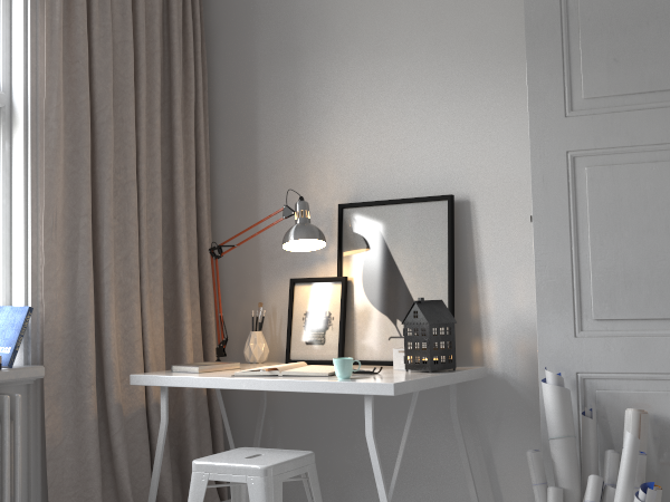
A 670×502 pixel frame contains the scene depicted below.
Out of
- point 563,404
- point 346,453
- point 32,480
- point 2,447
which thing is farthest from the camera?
point 346,453

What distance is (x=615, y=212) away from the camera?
315 cm

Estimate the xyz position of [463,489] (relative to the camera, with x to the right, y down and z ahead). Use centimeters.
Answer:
(46, 85, 356)

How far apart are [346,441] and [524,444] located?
2.41 feet

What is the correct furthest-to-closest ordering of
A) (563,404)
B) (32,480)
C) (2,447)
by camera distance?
(32,480), (2,447), (563,404)

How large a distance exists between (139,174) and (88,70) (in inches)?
17.3

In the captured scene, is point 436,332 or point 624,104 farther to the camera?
point 436,332

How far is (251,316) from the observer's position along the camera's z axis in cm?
411

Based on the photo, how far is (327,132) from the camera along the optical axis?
154 inches

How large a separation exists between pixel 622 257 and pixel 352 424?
1270 millimetres

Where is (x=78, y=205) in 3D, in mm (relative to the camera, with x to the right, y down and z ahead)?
(-932, -165, 3607)

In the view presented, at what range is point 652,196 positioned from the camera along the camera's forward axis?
310cm

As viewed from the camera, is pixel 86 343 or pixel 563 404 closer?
pixel 563 404

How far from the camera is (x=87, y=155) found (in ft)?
11.9

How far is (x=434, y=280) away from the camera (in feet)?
11.7

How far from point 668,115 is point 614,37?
1.02 feet

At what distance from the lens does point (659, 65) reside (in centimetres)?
310

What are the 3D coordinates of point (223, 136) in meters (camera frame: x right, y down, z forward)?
(-0.47, -0.49, 4.22)

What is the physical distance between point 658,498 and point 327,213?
165cm

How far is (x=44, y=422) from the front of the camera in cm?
356

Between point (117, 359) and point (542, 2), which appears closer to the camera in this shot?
point (542, 2)

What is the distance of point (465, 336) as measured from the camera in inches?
141

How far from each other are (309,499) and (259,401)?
32.6 inches
